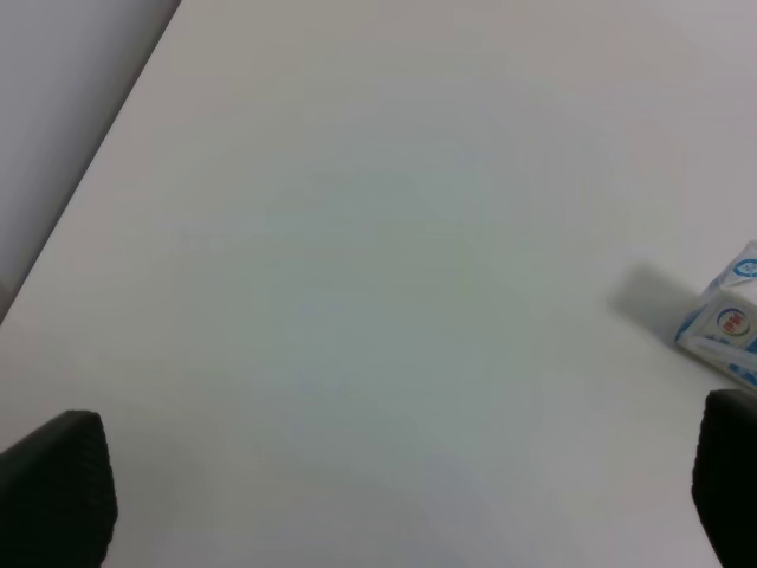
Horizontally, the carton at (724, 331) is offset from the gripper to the right.
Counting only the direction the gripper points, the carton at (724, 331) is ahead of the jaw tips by 23.2 centimetres.
